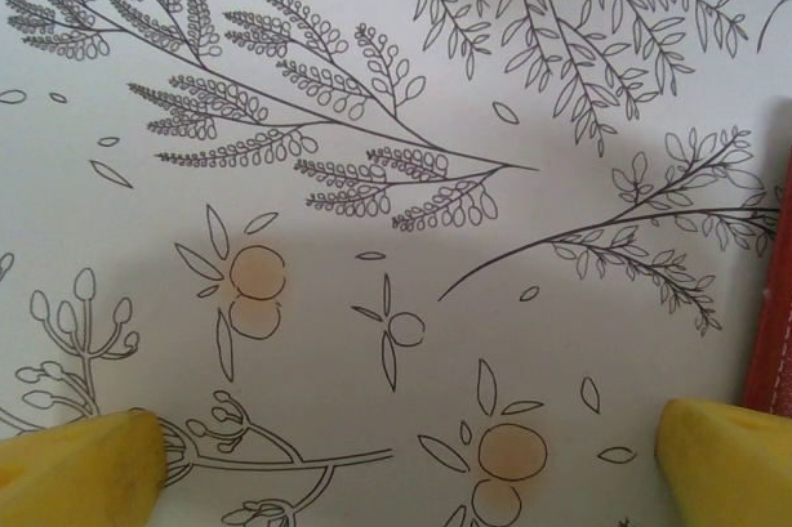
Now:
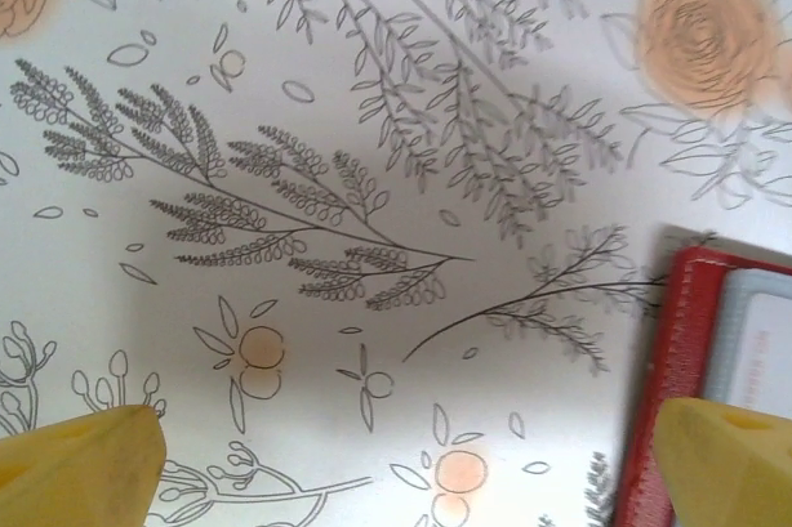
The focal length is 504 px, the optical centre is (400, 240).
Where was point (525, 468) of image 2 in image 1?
[601, 454]
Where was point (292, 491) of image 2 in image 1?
[290, 460]
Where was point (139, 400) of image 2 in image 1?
[108, 331]
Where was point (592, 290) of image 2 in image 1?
[701, 216]
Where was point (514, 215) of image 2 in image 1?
[593, 112]
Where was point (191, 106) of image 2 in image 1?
out of view
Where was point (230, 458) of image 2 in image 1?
[214, 411]
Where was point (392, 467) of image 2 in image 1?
[421, 438]
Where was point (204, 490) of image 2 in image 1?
[182, 449]
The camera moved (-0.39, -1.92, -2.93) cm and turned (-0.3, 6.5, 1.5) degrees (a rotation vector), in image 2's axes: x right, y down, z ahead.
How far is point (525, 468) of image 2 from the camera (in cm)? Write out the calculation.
Match in image 1: (601, 454)
Lens distortion: small
With the camera's turn undone = (601, 454) rotated by (0.3, -6.5, -1.5) degrees = (542, 438)
Disparity in y = 438 - 468 = -30 px
Pixels from centre = 438 - 240 = 198 px
Depth = (focal length · move down - pixels from centre · move ahead) / disparity = (504 · (-1.92) - 198 · (-2.93)) / (-30) = (-967.68 - (-580.14)) / (-30) = -387.54 / (-30) = 12.9 cm
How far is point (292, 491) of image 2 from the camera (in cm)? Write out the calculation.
Match in image 1: (290, 460)
Lens distortion: small
With the camera's turn undone = (290, 460) rotated by (0.3, -6.5, -1.5) degrees = (235, 467)
Disparity in x = 235 - 292 = -57 px
Pixels from centre = 235 - 400 = -165 px
Depth = (focal length · move right - pixels from centre · move ahead) / disparity = (504 · (-0.39) - (-165) · (-2.93)) / (-57) = (-196.56 - 483.45) / (-57) = -680.01 / (-57) = 11.9 cm
